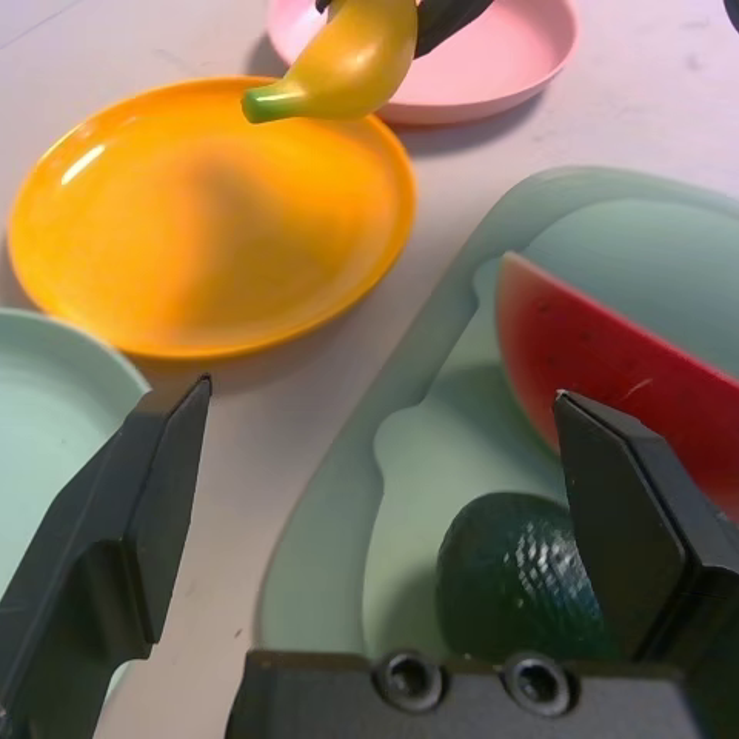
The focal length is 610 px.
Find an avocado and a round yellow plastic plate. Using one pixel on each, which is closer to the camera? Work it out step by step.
Avocado: at (511, 584), depth ≈ 15.2 cm
Round yellow plastic plate: at (190, 231), depth ≈ 31.7 cm
Compare the depths: 15.2 < 31.7
Closer: avocado
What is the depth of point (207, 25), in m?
0.439
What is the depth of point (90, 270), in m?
0.299
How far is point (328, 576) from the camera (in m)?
0.207
